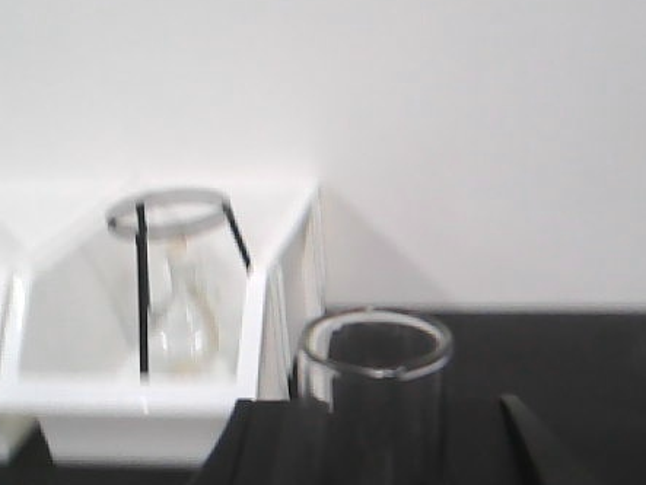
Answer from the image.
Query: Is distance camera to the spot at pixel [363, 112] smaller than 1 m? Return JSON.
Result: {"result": true}
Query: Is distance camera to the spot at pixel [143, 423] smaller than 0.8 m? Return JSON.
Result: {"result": true}
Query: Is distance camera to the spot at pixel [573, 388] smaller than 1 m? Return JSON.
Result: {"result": true}
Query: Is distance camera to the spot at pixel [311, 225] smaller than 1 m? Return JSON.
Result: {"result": true}
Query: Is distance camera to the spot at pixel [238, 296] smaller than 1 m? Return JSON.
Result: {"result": true}
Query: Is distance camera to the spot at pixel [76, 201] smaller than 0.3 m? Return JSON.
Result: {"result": false}
